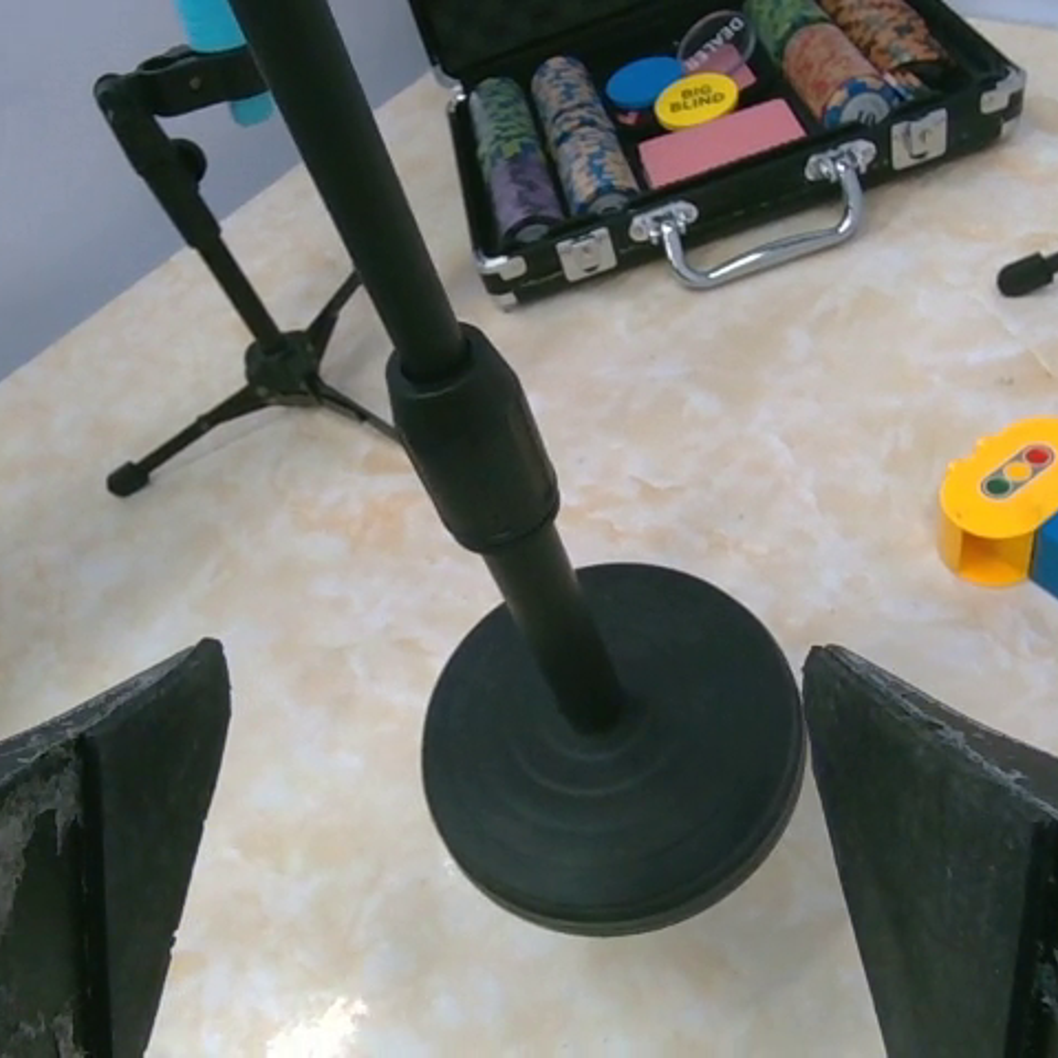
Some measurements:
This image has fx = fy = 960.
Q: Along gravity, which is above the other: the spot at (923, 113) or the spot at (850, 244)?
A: the spot at (923, 113)
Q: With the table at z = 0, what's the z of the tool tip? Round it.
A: 20 cm
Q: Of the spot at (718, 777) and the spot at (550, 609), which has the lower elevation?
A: the spot at (718, 777)
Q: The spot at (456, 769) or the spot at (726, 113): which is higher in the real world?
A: the spot at (456, 769)
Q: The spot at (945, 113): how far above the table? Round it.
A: 4 cm
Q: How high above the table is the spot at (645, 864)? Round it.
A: 9 cm
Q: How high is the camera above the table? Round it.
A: 33 cm
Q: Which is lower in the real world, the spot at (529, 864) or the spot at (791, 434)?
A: the spot at (791, 434)
